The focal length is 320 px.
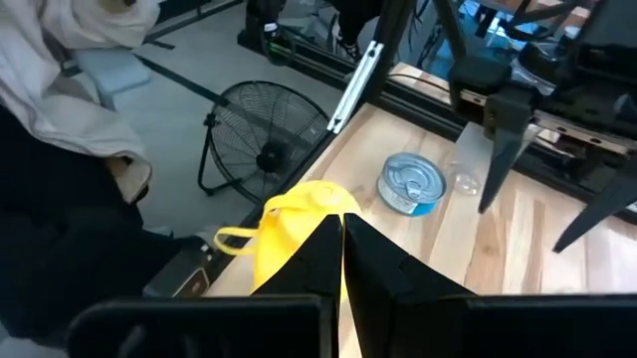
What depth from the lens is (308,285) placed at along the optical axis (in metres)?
0.061

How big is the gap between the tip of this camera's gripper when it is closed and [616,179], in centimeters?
18.1

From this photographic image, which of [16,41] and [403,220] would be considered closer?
[403,220]

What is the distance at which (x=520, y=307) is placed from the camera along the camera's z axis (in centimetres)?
3.4

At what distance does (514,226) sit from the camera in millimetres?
437

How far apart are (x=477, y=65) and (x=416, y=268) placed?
0.219m

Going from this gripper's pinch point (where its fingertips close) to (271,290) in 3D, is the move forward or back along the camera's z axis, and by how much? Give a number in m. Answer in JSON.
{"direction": "back", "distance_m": 0.049}

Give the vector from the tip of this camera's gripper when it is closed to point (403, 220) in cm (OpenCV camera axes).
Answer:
(10.0, 3.8, 30.4)

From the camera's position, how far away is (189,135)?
160.5cm

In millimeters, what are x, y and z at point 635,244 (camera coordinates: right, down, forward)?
(447, 96, 451)

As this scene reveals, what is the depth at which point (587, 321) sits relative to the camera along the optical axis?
0.113ft

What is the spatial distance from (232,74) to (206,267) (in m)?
1.902

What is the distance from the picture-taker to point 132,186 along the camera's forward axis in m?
0.687

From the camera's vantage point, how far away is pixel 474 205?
1.478 ft

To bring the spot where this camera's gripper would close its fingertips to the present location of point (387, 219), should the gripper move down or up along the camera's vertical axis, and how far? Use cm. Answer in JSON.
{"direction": "down", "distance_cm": 3.6}

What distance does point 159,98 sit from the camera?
1753 mm

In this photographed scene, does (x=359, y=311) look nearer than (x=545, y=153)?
Yes

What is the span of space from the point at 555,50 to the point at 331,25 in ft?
7.087

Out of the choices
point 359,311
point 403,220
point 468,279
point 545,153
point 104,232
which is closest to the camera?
point 359,311

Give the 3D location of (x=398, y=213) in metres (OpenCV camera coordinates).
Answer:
(0.105, 0.048, 0.419)

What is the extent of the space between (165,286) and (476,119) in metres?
0.293

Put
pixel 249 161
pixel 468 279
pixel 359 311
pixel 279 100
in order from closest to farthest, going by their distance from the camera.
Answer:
pixel 359 311 → pixel 468 279 → pixel 279 100 → pixel 249 161

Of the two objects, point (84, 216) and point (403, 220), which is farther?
point (84, 216)

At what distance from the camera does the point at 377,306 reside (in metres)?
0.068

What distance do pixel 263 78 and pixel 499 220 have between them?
5.999 feet

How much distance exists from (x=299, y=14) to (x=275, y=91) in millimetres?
1589

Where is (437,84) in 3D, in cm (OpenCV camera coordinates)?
(24.0, -18.4, 64.4)
